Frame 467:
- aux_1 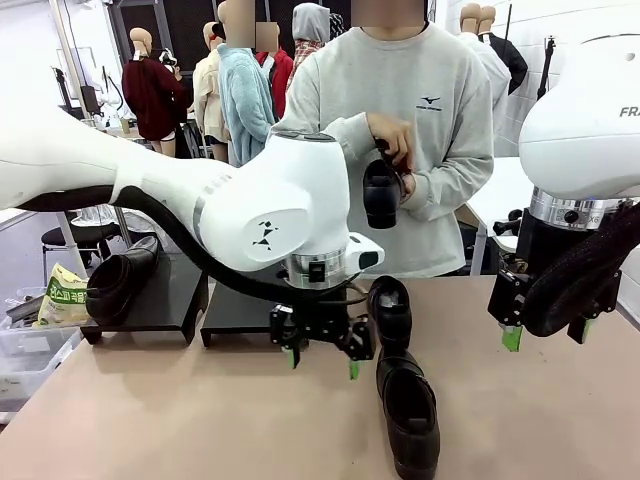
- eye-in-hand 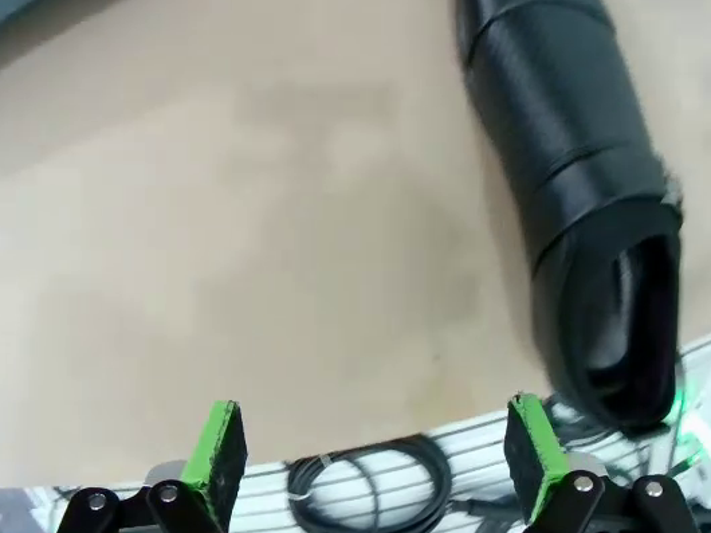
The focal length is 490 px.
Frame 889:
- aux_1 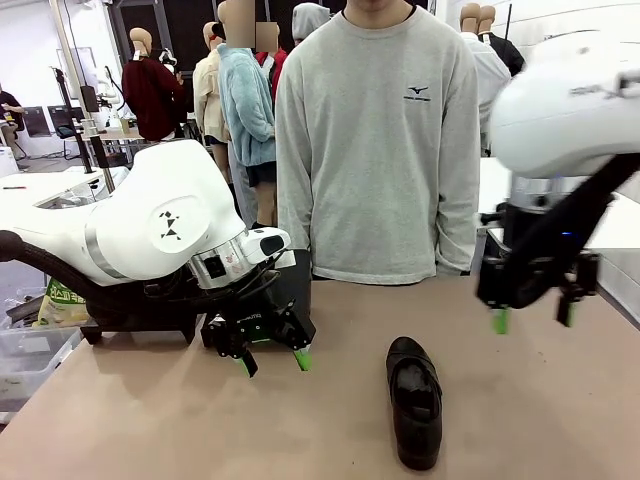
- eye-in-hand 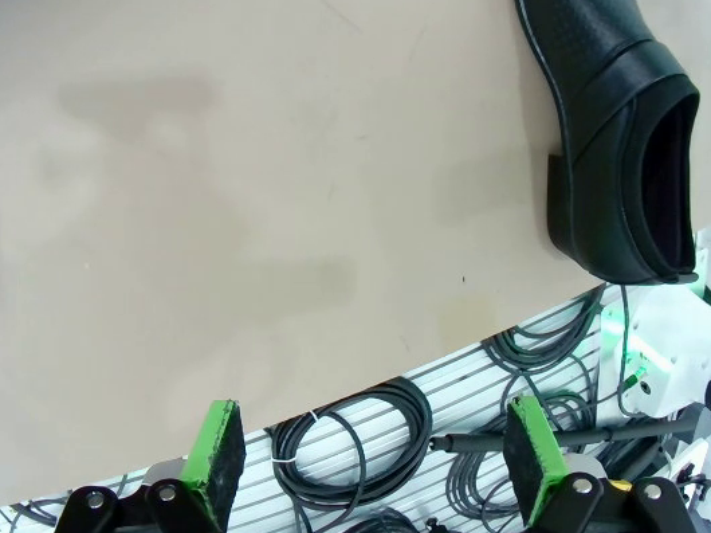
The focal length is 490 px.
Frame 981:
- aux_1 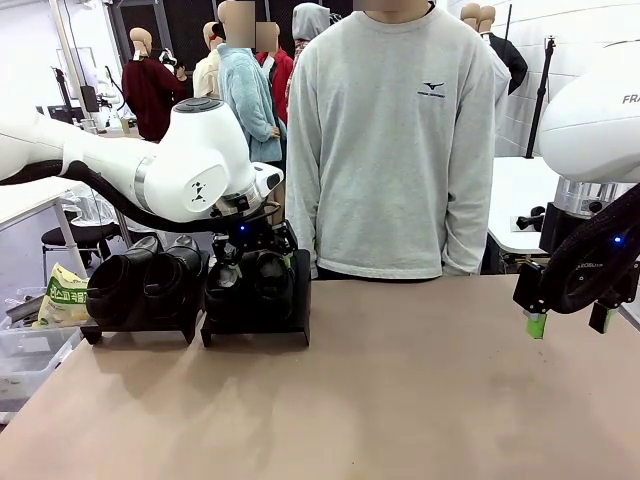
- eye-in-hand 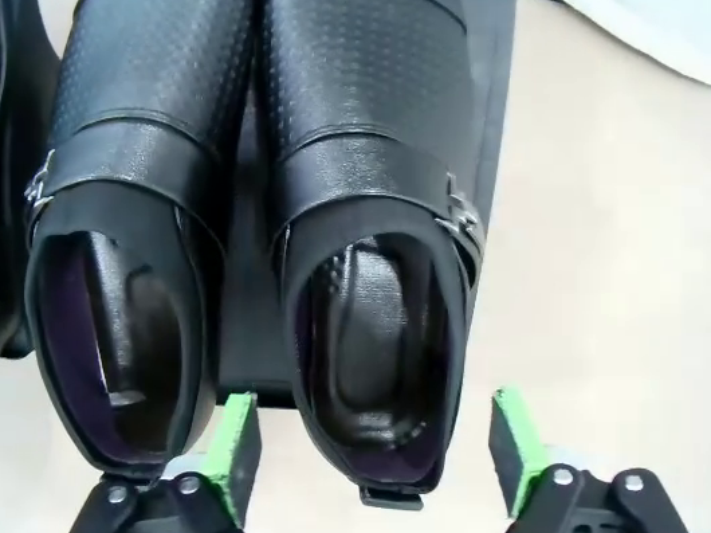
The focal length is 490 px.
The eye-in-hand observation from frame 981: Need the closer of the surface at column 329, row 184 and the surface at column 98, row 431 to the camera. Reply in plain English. In the comparison between the surface at column 329, row 184 and the surface at column 98, row 431, the closer to the camera is the surface at column 329, row 184.
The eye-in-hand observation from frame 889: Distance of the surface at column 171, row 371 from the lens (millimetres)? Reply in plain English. The distance between the lens and the surface at column 171, row 371 is 268 millimeters.
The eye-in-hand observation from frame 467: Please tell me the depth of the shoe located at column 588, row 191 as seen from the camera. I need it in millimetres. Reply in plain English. The estimated depth of the shoe located at column 588, row 191 from the camera is 171 millimeters.
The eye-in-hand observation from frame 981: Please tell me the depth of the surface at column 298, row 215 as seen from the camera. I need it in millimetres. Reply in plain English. From where the picture was taken, the surface at column 298, row 215 is about 132 millimeters away.
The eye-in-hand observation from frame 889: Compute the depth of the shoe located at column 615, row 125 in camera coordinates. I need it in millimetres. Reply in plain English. From where the picture was taken, the shoe located at column 615, row 125 is about 215 millimeters away.
